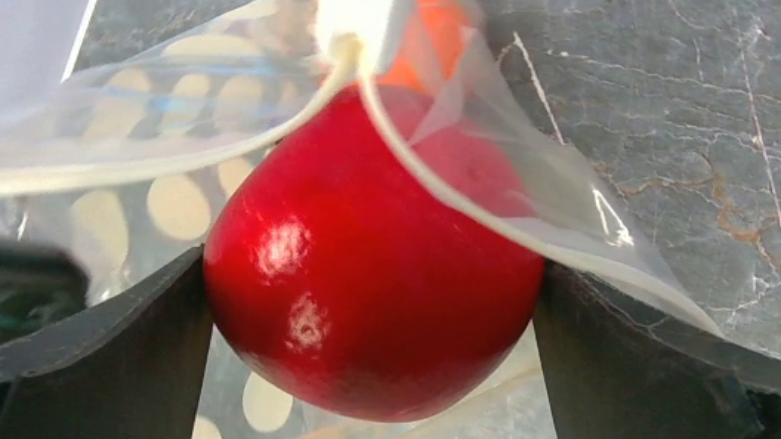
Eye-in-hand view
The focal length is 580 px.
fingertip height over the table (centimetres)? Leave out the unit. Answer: 14.9
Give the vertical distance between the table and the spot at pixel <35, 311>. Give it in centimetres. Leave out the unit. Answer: 21.2
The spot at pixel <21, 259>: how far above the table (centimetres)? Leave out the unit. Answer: 21.3
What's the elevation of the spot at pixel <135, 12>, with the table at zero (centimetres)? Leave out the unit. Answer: 0.0
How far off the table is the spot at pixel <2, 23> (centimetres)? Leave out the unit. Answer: 2.5
